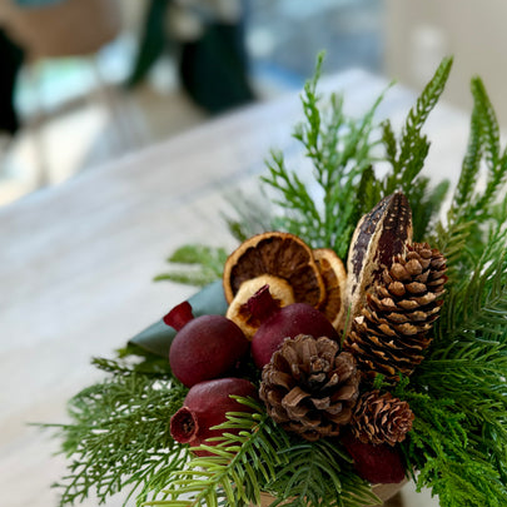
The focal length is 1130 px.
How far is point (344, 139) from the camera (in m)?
0.761
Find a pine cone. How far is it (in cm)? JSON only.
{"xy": [399, 314], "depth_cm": 61.0}
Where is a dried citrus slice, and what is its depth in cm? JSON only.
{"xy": [276, 264], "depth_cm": 67.4}
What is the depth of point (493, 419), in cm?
62.4
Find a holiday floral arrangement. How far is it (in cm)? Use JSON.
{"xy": [358, 364], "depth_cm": 64.1}
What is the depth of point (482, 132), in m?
0.719
